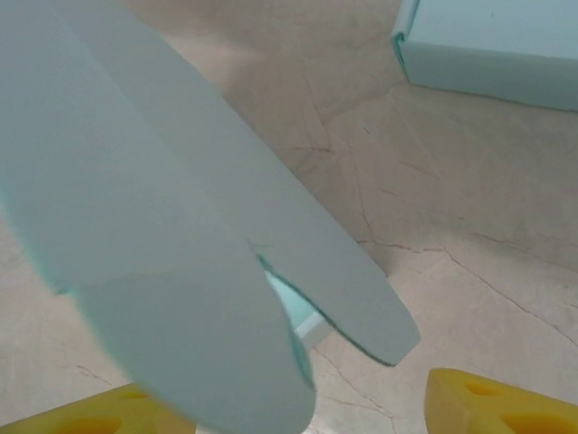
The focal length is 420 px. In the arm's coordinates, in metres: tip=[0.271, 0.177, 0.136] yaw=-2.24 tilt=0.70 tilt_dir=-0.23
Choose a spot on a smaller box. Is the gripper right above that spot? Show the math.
Smaller box: pixel (559, 43)
Spot straight below the gripper: (394, 341)
Gap right in the image: about 0.076 m
Gap up in the image: about 0.117 m
Image right, in the arm's axes = (cos(yaw), sin(yaw)) = (cos(-2.24), sin(-2.24)) = (-0.620, -0.784)
Image up, in the arm's axes = (-sin(yaw), cos(yaw)) = (0.784, -0.620)
Move = gap right * image right + gap up * image up = 0.076 * (-0.620, -0.784) + 0.117 * (0.784, -0.620) = (0.045, -0.132) m
Goal = tip + move = (0.271, 0.177) + (0.045, -0.132) = (0.316, 0.045) m
Distance to move = sqrt(0.045^2 + (-0.132)^2) = 0.139 m
Lined up (within 0.02 m)? 0.139 >= 0.02, so no
